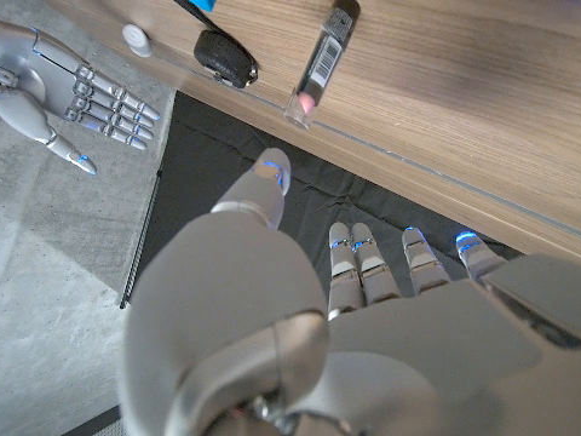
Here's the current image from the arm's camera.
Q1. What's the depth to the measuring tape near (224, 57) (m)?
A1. approximately 0.316 m

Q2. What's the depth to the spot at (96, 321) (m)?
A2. approximately 1.204 m

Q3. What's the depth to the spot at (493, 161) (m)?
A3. approximately 0.251 m

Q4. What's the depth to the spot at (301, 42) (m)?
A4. approximately 0.248 m

